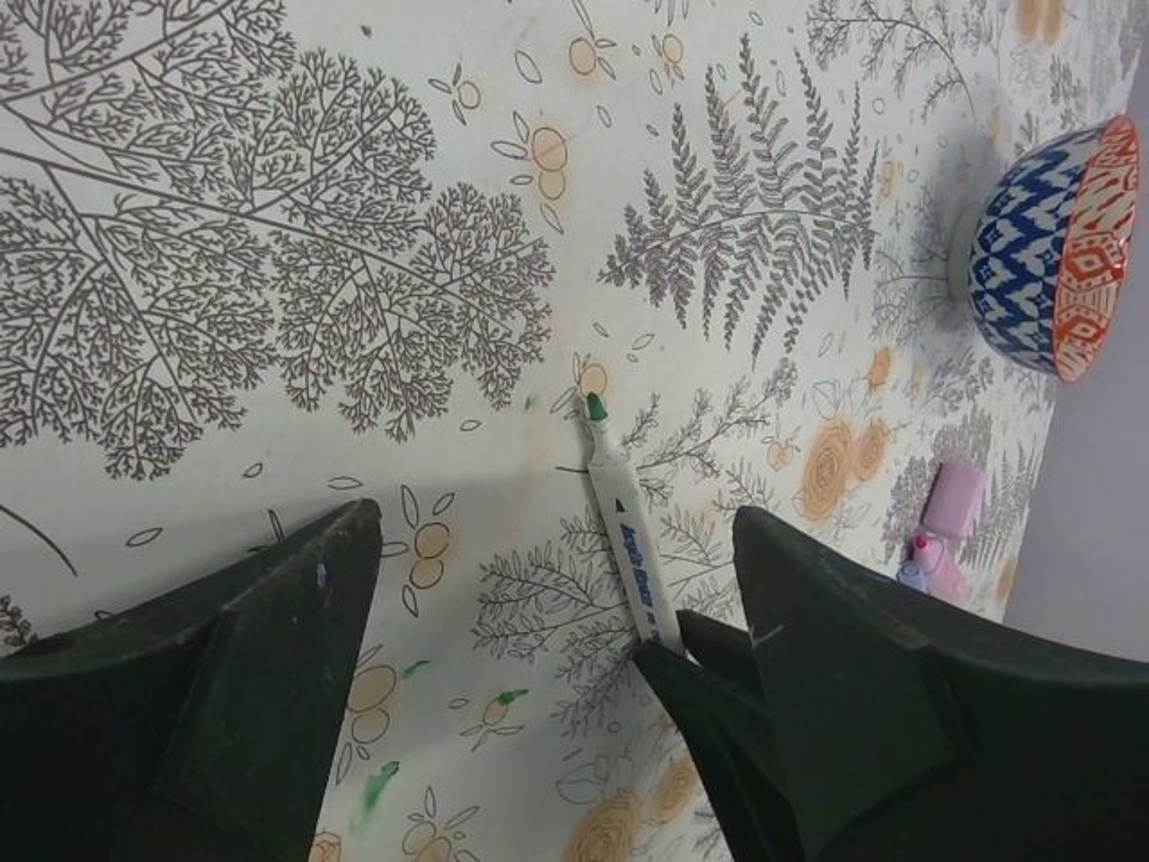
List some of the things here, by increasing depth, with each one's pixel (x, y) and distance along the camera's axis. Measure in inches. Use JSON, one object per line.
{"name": "blue patterned bowl", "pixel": [1042, 268], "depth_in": 11.2}
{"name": "pink eraser", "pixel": [954, 505], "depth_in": 15.1}
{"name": "small pink bottle", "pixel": [945, 580], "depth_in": 15.6}

